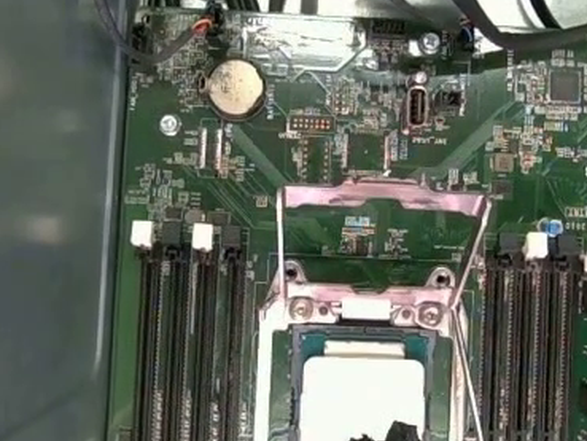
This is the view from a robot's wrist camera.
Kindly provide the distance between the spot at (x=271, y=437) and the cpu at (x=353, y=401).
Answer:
~3.4 centimeters.
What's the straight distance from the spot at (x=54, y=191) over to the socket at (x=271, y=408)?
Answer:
~10.7 centimeters.
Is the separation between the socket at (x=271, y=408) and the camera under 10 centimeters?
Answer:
No.
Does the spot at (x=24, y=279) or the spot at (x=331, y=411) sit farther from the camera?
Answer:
The spot at (x=331, y=411).
